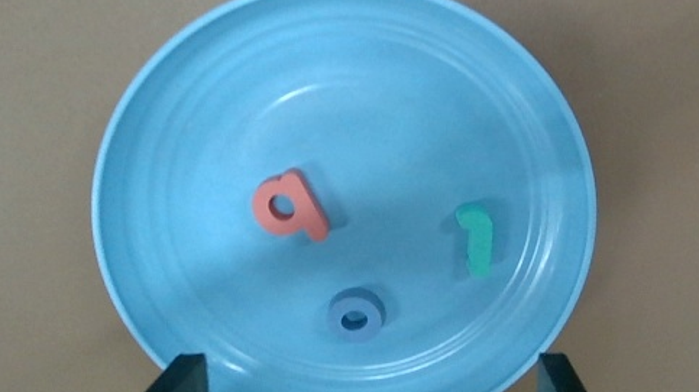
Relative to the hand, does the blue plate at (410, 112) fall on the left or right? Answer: right
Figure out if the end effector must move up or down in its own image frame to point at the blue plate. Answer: up
